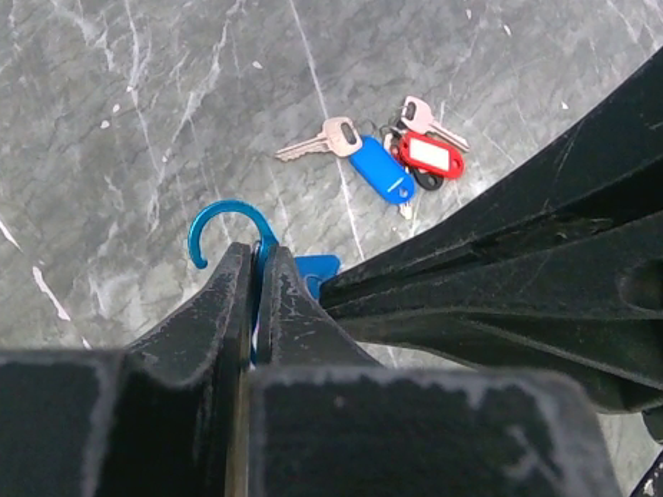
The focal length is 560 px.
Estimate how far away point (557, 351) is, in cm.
12.2
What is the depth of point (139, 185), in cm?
29.3
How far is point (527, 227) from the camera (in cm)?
11.1
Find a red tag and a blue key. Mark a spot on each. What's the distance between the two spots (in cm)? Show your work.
Red tag: at (423, 152), depth ≈ 34.1 cm
Blue key: at (371, 159), depth ≈ 33.1 cm
Offset across the image ≈ 3.3 cm
Depth offset = 34.1 - 33.1 = 1.0 cm
Distance = sqrt(offset across the image^2 + depth offset^2) = sqrt(3.3^2 + 1.0^2) = 3.4 cm
